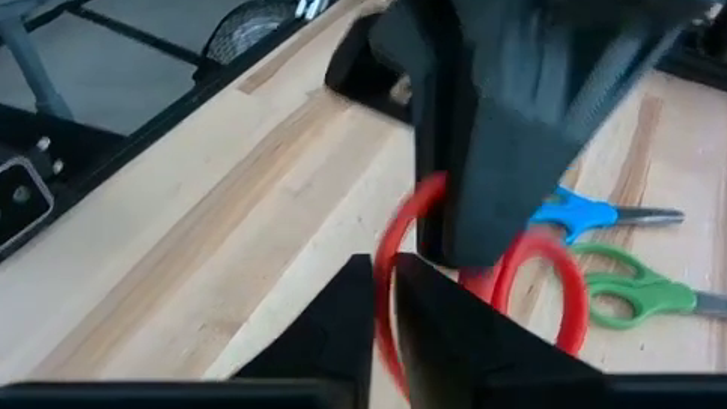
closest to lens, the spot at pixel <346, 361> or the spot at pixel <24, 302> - The spot at pixel <346, 361>
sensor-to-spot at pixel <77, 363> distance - 240 mm
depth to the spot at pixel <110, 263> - 278 mm
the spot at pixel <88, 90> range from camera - 1636 mm
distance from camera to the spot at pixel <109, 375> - 238 mm
